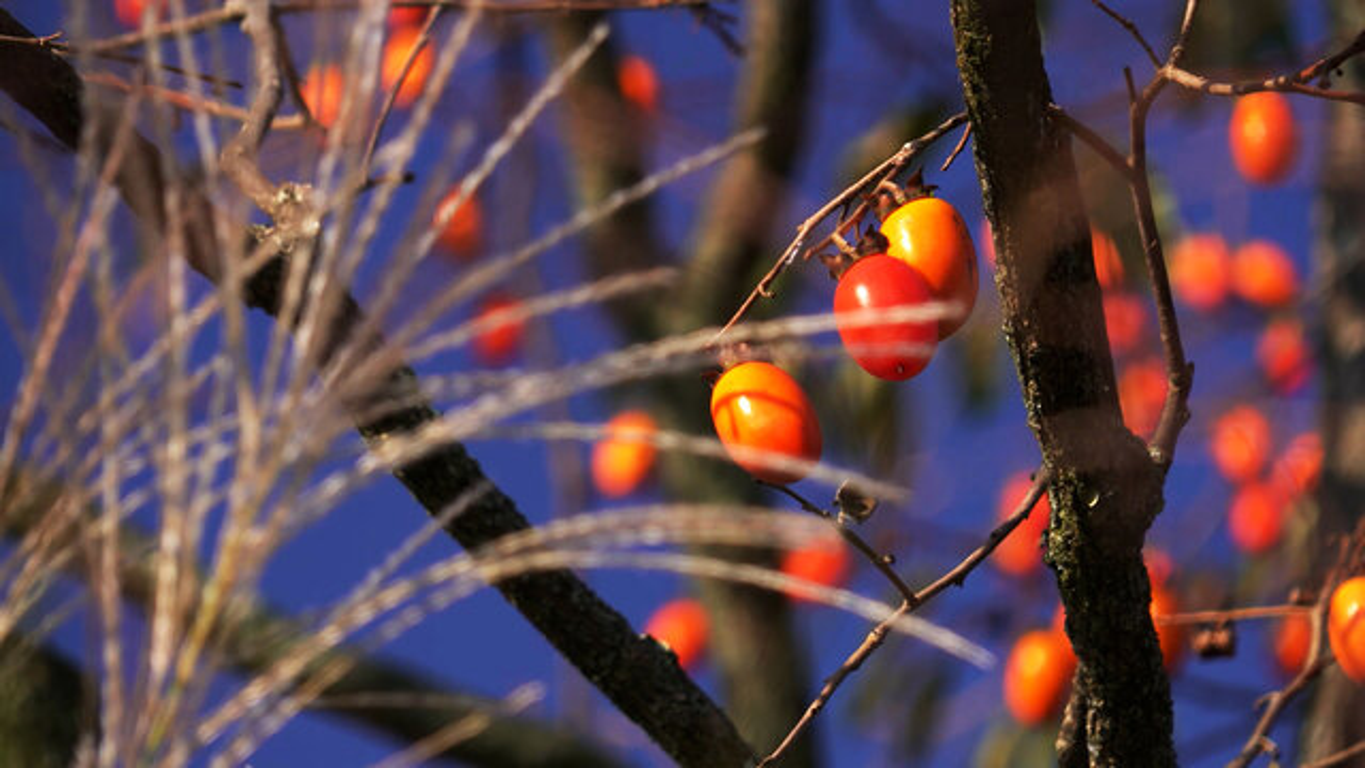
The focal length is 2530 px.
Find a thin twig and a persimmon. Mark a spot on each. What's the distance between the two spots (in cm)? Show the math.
Thin twig: pixel (1159, 278), depth ≈ 90.3 cm
Persimmon: pixel (937, 254), depth ≈ 92.6 cm
Difference in the image plane ≈ 7.8 cm
Depth difference = 92.6 - 90.3 = 2.3 cm
Straight-line distance = √(difference in the image plane² + depth difference²) = √(7.8² + 2.3²) = 8.1 cm
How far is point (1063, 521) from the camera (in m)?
0.921
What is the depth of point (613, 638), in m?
1.045
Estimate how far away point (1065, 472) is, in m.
0.914
